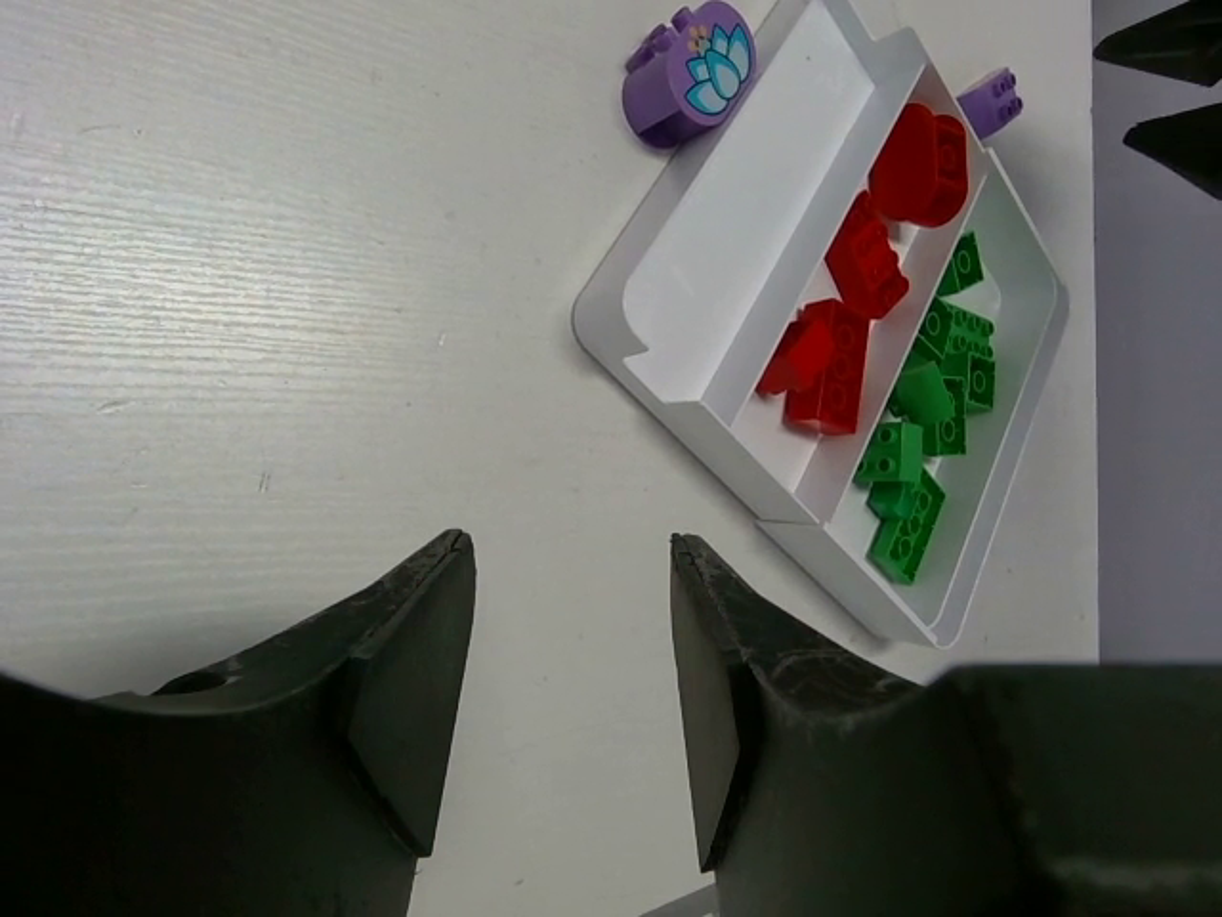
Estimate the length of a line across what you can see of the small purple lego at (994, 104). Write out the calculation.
Real size ≈ 3.4 cm
Endpoints: (980, 82), (1008, 124)
Apparent size = √((1008 − 980)² + (124 − 82)²) = 50 px
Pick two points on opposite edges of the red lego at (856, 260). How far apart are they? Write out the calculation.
Real size ≈ 3.6 cm
Endpoints: (830, 272), (890, 247)
Apparent size = √((890 − 830)² + (272 − 247)²) = 65 px
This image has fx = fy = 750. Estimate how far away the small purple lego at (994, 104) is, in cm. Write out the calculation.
Depth = focal length × real size ÷ apparent size = 750 × 3.4 ÷ 50 = 51.0 cm
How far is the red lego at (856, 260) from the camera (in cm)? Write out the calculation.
Depth = focal length × real size ÷ apparent size = 750 × 3.6 ÷ 65 = 41.5 cm
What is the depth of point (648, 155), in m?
0.344
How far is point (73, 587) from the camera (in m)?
0.220
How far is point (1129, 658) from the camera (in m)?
0.650
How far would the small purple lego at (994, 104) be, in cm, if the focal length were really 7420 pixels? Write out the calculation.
Depth = focal length × real size ÷ apparent size = 7420 × 3.4 ÷ 50 = 504.6 cm
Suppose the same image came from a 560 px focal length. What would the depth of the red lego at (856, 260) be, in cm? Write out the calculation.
Depth = focal length × real size ÷ apparent size = 560 × 3.6 ÷ 65 = 31.0 cm
